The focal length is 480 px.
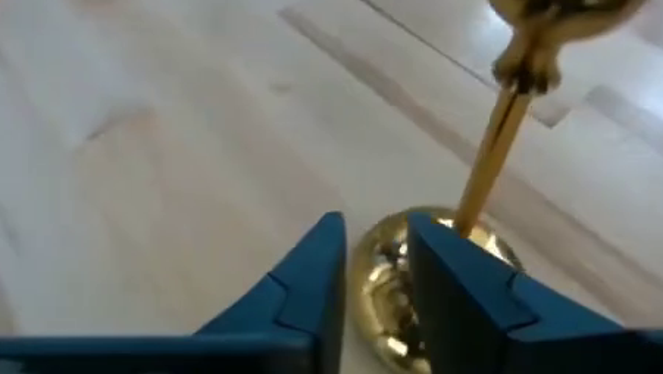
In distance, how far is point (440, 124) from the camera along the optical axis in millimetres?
225

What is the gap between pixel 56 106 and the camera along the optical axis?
0.241 metres

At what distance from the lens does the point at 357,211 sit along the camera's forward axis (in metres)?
0.203

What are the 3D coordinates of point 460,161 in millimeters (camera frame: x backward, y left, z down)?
(-214, -58, -12)

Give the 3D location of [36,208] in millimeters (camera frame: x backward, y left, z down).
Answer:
(-211, 129, 9)

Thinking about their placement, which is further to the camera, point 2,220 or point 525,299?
point 2,220

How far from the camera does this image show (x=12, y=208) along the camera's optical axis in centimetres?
21.1

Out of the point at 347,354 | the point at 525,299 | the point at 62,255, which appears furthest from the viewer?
the point at 62,255

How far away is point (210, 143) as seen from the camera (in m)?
0.225

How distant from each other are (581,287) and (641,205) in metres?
0.050

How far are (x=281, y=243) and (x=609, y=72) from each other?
186 mm

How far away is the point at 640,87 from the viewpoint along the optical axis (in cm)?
23.1

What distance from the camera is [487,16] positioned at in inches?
10.33

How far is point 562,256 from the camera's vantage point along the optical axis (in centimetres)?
18.8

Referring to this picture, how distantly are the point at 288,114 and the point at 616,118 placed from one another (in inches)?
6.16

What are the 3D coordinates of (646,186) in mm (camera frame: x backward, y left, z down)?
(-202, -136, 0)

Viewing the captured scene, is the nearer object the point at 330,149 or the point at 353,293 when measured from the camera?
the point at 353,293

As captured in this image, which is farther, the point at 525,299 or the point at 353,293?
the point at 353,293

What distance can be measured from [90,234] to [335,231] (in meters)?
0.149

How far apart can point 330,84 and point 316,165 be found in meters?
0.049

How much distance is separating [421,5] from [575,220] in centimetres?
14.8

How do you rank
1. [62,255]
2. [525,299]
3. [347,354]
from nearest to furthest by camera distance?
[525,299]
[347,354]
[62,255]

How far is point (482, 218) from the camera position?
0.198m
